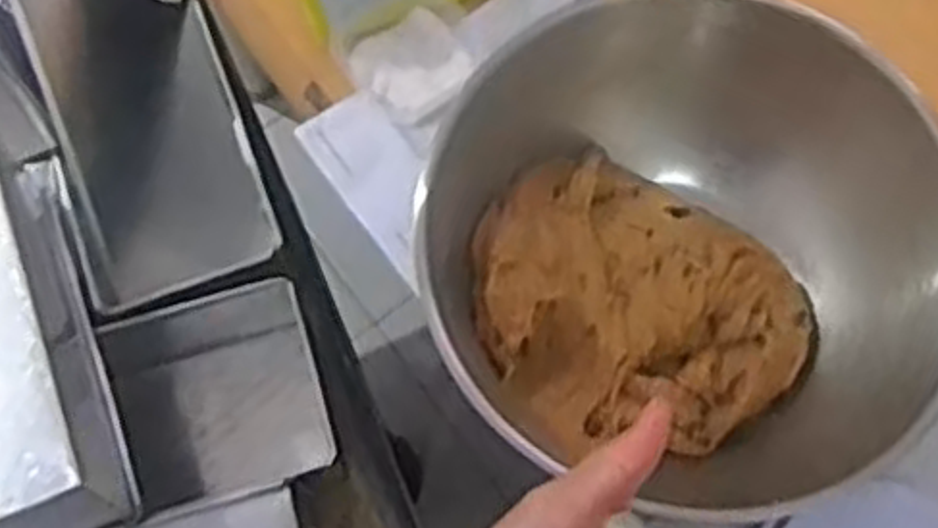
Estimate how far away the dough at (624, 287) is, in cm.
60.0
